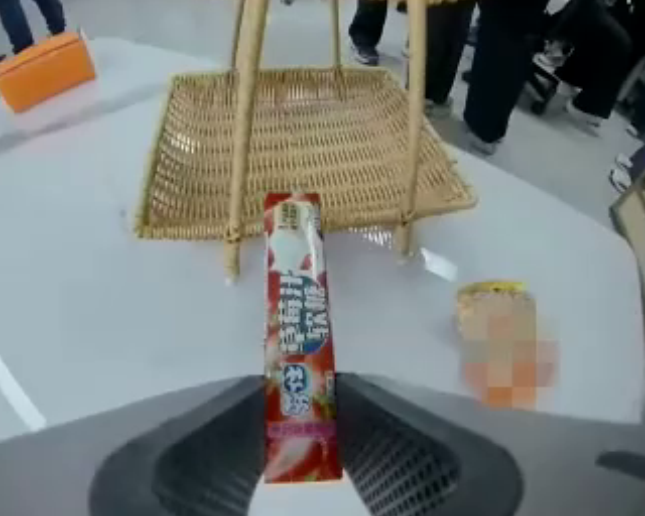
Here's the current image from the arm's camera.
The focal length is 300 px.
Who's closer to the camera, the surface at 224,43 or the basket at 309,136? Don't guess: give "skip" if it isn't shown.
the basket at 309,136
